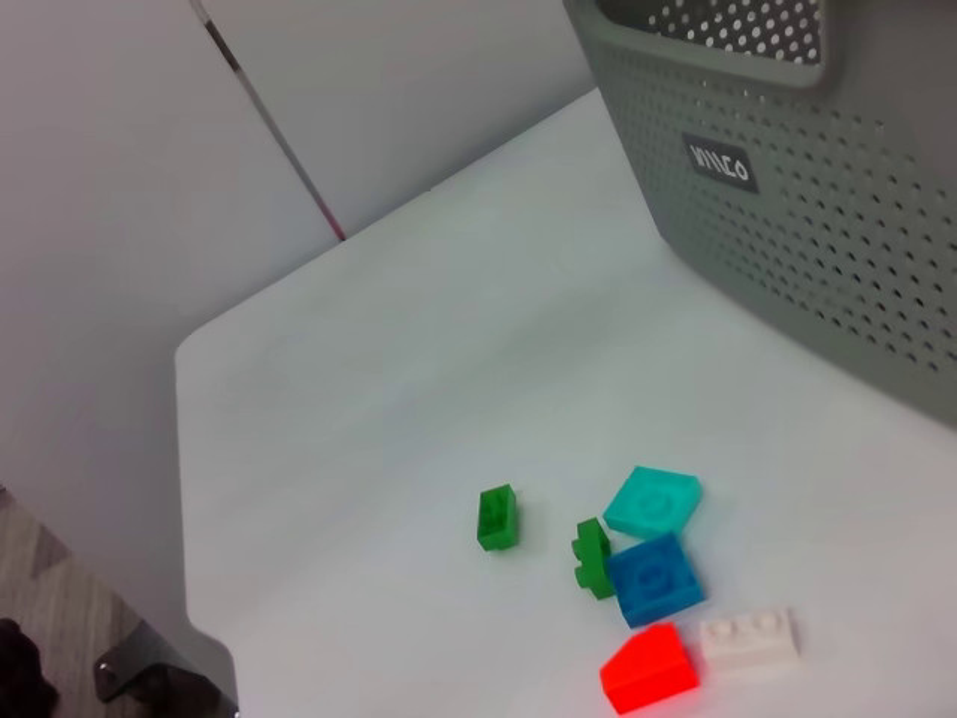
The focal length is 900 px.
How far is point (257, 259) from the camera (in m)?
0.832
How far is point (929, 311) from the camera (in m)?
0.322
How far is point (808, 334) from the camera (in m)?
0.418
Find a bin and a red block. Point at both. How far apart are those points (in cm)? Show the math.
Bin: pixel (808, 180), depth ≈ 33.6 cm
Red block: pixel (651, 667), depth ≈ 32.4 cm
Offset in the image plane ≈ 18.6 cm
Depth offset = 33.6 - 32.4 = 1.2 cm
Straight-line distance = √(offset in the image plane² + depth offset²) = √(18.6² + 1.2²) = 18.6 cm
